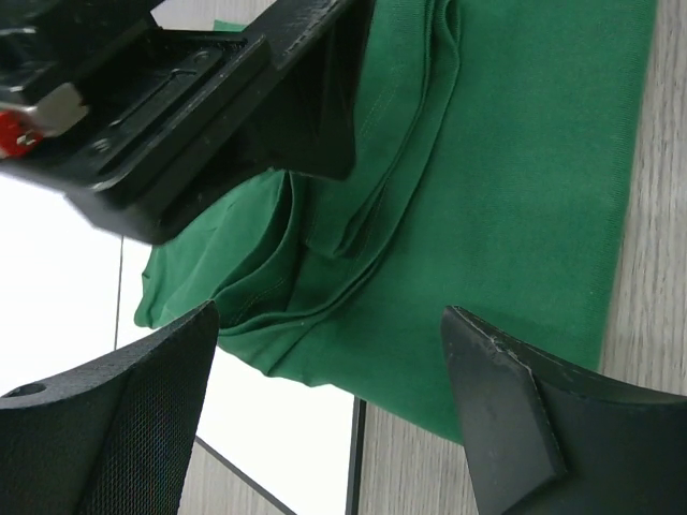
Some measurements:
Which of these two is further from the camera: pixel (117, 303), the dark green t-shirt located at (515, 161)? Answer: Pixel (117, 303).
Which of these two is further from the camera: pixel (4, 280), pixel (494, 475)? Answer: Pixel (4, 280).
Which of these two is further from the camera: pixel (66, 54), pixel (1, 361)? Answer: Pixel (1, 361).
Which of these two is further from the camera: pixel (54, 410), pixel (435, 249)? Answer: Pixel (435, 249).
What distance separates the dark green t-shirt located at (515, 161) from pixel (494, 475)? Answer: 11.8 cm.
